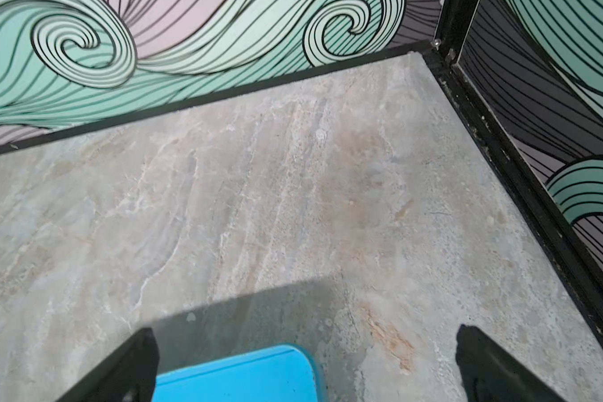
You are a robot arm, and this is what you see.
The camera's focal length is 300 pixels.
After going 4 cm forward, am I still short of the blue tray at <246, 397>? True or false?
True

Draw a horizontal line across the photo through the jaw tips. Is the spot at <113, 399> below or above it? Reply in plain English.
The spot at <113, 399> appears below the jaw tips in the photo.

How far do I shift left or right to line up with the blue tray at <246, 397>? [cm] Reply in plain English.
4.3 cm to the left, roughly.

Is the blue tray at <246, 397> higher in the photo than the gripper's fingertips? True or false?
False.

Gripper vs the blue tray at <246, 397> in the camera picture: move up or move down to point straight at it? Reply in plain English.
Down, as the camera sees it.

